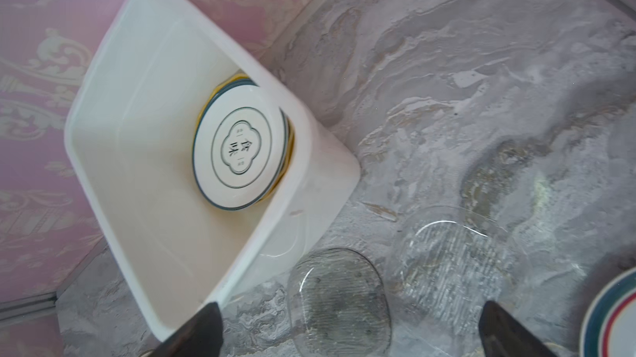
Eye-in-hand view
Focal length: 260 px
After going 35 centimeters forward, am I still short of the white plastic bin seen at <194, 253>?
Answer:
no
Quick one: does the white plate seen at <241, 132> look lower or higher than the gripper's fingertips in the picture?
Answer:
higher
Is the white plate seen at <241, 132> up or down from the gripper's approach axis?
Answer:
down
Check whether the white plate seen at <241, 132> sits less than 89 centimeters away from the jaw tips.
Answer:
yes
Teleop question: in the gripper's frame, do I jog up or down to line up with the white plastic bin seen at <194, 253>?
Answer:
down
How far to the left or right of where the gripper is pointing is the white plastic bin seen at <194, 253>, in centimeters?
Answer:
17.4 centimeters to the left
